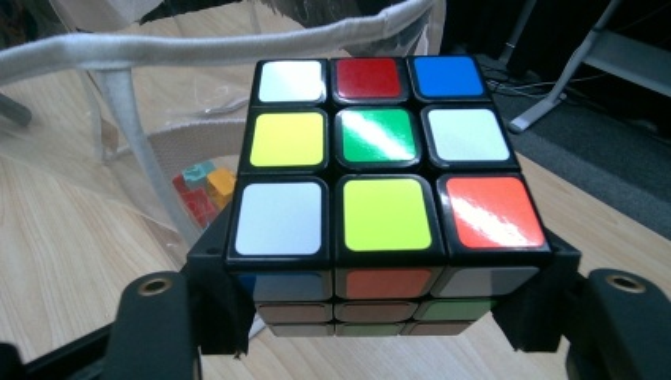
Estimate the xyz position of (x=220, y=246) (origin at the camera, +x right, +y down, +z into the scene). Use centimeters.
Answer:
(-2.3, 1.1, 7.0)

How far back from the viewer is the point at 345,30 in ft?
0.454

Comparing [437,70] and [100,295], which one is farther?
[100,295]

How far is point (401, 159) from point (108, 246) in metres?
0.299

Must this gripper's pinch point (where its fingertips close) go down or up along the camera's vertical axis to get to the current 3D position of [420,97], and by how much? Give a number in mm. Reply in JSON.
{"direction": "up", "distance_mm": 29}

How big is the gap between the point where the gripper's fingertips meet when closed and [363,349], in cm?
17.8

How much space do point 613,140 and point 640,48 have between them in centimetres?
39.7

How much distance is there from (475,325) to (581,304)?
9.24 inches

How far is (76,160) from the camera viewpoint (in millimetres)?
347

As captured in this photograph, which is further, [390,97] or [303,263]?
[390,97]

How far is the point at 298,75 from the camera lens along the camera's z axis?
0.088 meters

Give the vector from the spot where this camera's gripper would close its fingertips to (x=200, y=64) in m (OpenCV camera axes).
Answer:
(-0.056, -0.051, 0.008)

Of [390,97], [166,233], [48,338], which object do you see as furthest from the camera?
[166,233]

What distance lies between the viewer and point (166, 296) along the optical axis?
0.061 metres

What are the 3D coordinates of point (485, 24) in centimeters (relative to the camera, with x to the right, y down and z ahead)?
(85.6, -94.7, 195.4)

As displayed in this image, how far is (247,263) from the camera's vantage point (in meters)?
0.064

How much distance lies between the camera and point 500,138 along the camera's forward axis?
7.7 centimetres

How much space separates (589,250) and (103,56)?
408 mm

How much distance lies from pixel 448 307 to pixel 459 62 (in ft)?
0.205

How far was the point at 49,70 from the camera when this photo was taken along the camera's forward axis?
116 millimetres

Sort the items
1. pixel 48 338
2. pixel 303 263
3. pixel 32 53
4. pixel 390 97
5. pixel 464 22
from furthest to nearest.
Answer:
pixel 464 22, pixel 48 338, pixel 32 53, pixel 390 97, pixel 303 263

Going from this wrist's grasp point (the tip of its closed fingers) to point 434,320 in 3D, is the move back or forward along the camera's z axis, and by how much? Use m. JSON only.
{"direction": "back", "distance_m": 0.020}

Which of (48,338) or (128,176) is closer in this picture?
(48,338)

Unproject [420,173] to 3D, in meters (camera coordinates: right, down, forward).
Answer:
(0.019, -0.004, 0.076)

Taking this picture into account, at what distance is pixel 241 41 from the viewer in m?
0.122

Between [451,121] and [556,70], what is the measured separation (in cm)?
218.5

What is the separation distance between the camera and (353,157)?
0.247 ft
